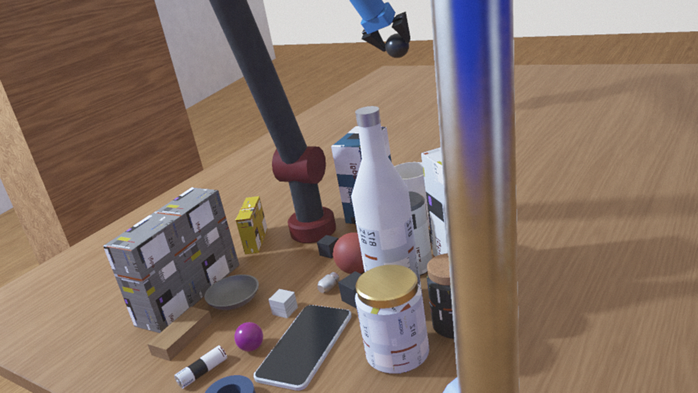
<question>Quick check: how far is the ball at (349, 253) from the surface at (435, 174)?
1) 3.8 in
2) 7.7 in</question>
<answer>2</answer>
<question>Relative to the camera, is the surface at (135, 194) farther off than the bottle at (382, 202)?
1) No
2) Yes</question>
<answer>2</answer>
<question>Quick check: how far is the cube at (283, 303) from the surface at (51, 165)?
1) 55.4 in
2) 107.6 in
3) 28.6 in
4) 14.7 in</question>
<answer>1</answer>
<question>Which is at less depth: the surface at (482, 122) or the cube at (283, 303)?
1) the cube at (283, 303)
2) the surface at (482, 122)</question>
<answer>2</answer>
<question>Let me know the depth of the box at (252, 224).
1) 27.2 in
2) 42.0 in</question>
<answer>2</answer>
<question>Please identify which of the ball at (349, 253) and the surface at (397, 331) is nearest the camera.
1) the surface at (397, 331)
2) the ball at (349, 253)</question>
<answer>1</answer>
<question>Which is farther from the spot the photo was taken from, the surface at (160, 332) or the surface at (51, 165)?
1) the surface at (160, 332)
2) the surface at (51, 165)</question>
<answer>2</answer>
